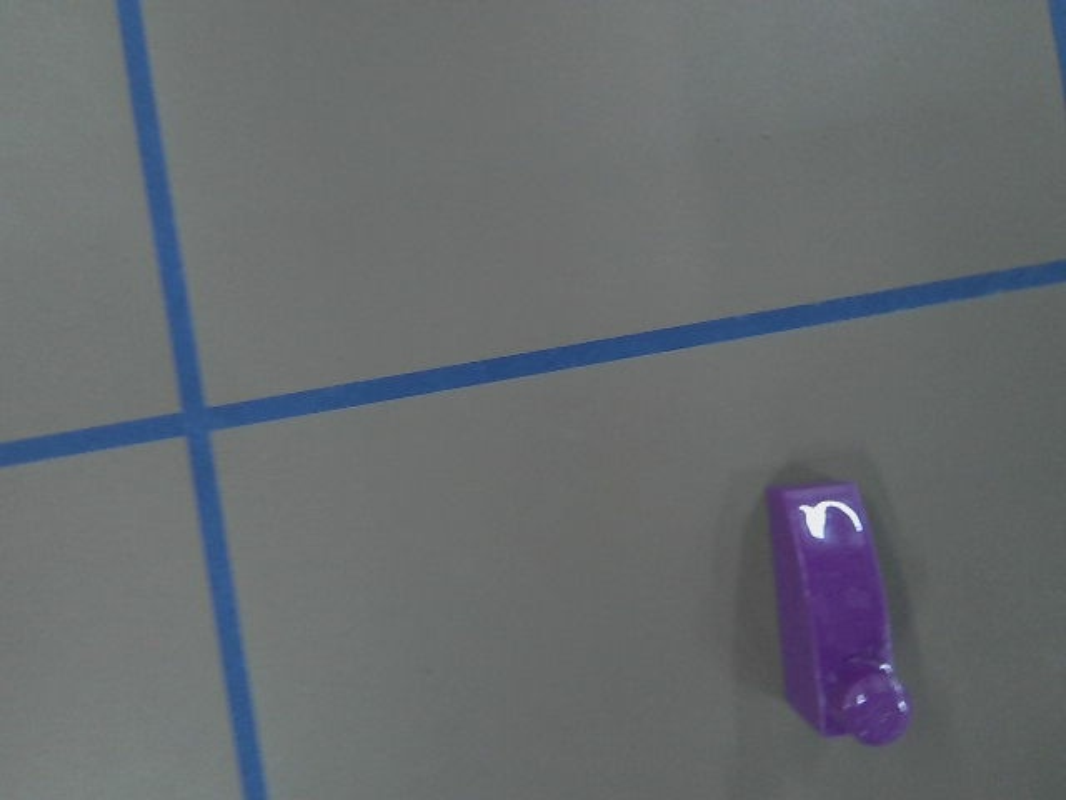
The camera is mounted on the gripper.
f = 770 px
<question>How wide do my fingers need to spread to hold the purple block, in mm? Number only.</question>
<answer>44</answer>
<question>Work out how far the purple block is from the camera's viewpoint. Answer in mm. Number only.</question>
<answer>292</answer>
<question>Could you tell me how long the purple block is in the real world, in mm? Number only.</question>
<answer>94</answer>
